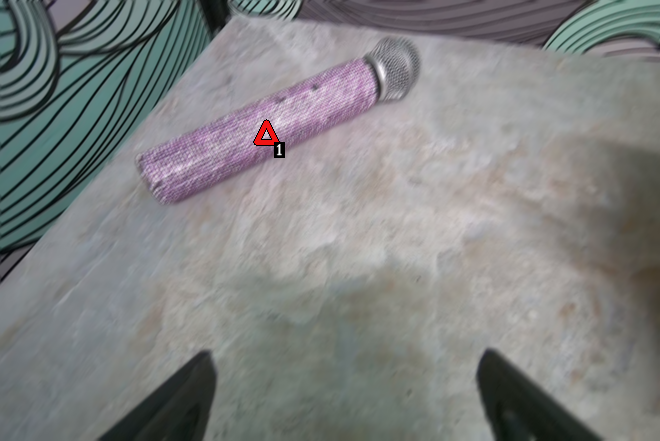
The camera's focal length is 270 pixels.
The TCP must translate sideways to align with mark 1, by 57mm left.
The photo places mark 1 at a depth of 202mm.
